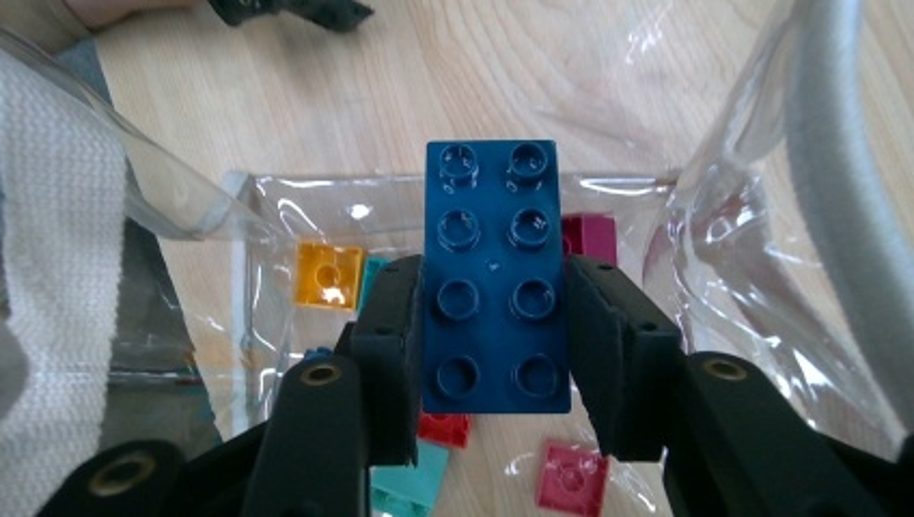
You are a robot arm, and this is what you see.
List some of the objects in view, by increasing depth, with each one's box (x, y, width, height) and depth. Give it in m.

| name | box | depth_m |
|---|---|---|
| clear plastic bag | [0, 30, 280, 485] | 0.136 |
| teal toy brick | [371, 439, 77, 78] | 0.218 |
| magenta toy brick | [560, 213, 59, 52] | 0.226 |
| red toy brick | [418, 411, 52, 37] | 0.229 |
| orange toy brick | [295, 243, 71, 67] | 0.231 |
| teal toy brick | [358, 256, 32, 56] | 0.235 |
| red toy brick | [537, 439, 71, 78] | 0.237 |

